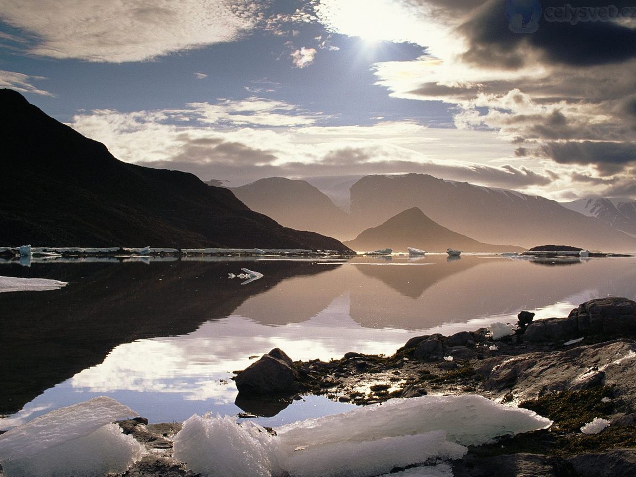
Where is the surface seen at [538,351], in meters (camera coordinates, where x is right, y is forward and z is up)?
(5.86, 14.34, -3.03)

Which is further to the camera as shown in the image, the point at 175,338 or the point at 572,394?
the point at 175,338

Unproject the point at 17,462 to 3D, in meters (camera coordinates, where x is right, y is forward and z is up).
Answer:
(-4.02, 7.05, -2.99)

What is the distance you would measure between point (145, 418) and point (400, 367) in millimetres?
7573

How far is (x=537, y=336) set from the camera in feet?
55.1

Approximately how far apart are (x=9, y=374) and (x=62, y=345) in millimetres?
3929

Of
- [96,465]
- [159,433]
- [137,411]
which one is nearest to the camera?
[96,465]

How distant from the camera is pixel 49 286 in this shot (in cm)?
3567

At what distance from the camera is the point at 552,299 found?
35.0 metres

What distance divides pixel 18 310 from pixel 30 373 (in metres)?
13.4

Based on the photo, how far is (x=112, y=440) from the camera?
7.67 metres

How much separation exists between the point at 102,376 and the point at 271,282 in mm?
32766

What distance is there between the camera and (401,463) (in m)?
7.51

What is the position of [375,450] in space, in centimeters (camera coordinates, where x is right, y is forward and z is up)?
(82, 768, -305)

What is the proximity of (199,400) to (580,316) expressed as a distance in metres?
11.9

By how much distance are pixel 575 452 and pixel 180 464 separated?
5570 mm

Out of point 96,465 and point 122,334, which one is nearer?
point 96,465

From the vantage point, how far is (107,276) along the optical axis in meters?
47.9

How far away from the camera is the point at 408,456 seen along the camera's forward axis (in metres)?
7.57

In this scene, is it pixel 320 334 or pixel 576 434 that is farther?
pixel 320 334

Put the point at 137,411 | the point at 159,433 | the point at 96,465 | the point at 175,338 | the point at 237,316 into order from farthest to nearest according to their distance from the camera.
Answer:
1. the point at 237,316
2. the point at 175,338
3. the point at 137,411
4. the point at 159,433
5. the point at 96,465

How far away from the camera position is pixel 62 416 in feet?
26.9

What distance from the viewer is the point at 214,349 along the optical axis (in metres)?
17.2
